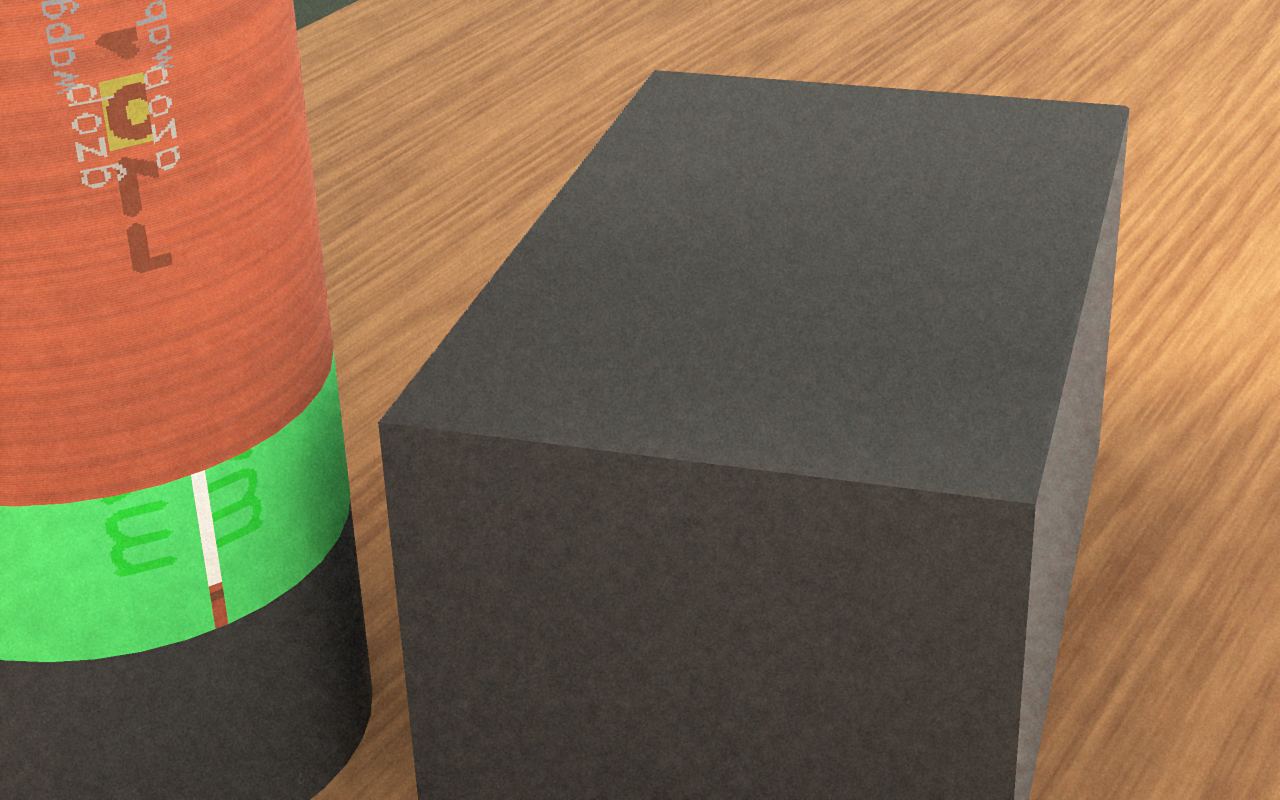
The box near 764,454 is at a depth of 283 mm.
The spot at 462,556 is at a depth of 303 mm.
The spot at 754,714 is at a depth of 302 mm.
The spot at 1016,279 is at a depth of 327 mm.
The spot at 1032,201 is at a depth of 352 mm.
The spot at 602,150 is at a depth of 376 mm.
